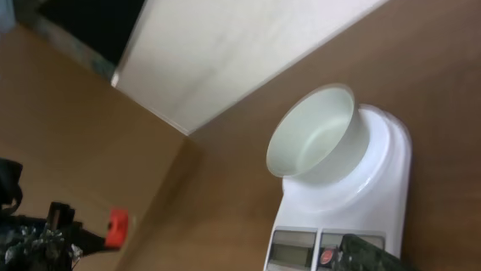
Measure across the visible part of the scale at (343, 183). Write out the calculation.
Real size ≈ 14.1 cm
Opposite edges: (283, 186), (406, 199)
Apparent size = √((406 - 283)² + (199 - 186)²) = 124 px
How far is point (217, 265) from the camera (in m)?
0.459
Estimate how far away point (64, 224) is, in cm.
38.1
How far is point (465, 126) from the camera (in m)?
0.257
